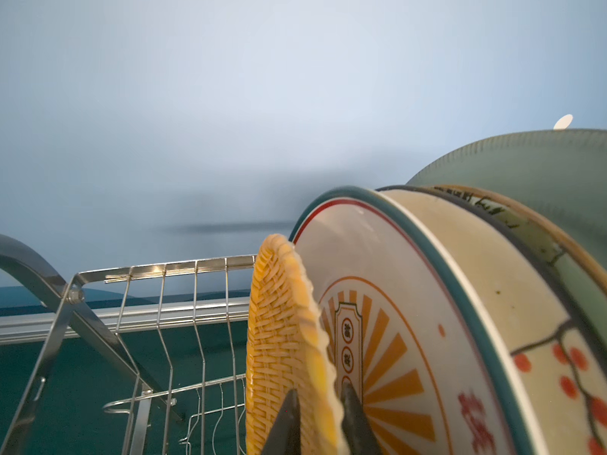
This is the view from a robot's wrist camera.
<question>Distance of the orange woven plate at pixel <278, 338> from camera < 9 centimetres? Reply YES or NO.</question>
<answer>NO.</answer>
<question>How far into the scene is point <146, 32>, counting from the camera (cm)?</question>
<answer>Around 23.1 centimetres.</answer>
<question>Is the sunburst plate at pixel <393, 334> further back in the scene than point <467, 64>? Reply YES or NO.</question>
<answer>NO.</answer>
